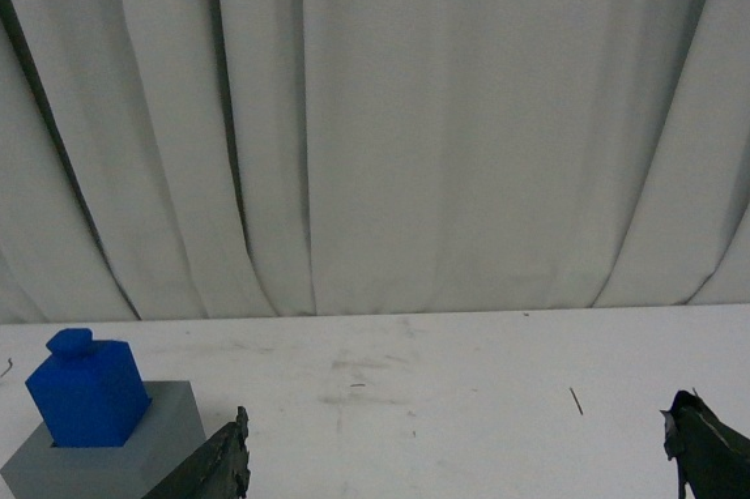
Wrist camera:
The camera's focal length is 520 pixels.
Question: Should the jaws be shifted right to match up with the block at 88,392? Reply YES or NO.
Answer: NO

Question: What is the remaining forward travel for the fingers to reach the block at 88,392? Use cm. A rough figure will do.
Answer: Approximately 17 centimeters.

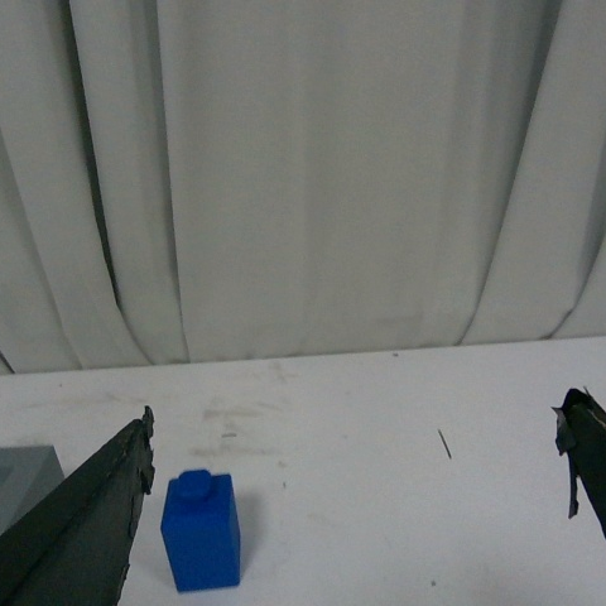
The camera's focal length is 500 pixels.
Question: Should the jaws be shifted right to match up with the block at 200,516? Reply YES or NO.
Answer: NO

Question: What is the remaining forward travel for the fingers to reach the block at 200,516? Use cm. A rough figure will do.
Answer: Approximately 14 centimeters.

